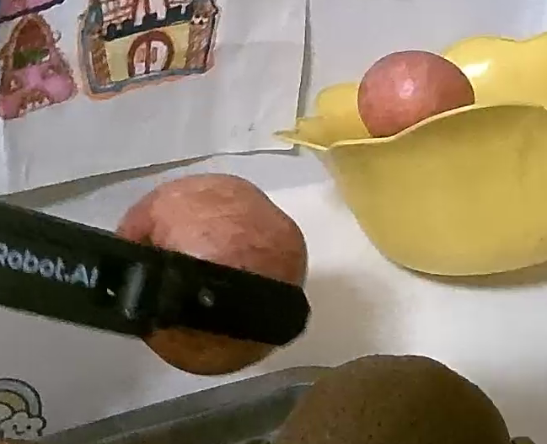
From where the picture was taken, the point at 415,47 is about 419 mm away.
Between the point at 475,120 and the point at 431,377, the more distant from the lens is the point at 475,120.
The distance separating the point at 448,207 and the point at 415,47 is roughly 188 mm.
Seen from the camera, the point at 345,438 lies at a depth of 109 mm.
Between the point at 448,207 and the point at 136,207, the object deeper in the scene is the point at 448,207.
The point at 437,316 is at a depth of 317 mm.
